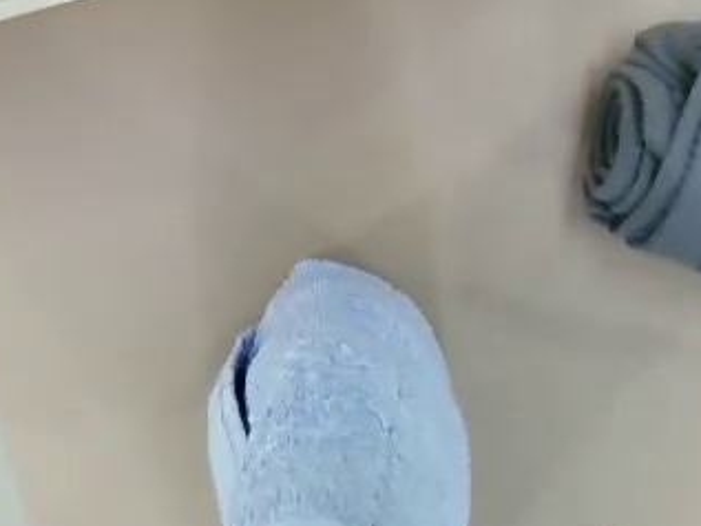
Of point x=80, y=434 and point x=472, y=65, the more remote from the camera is point x=80, y=434.
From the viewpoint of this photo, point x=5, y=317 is 12.9 inches away.
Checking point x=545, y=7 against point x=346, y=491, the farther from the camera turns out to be point x=545, y=7.
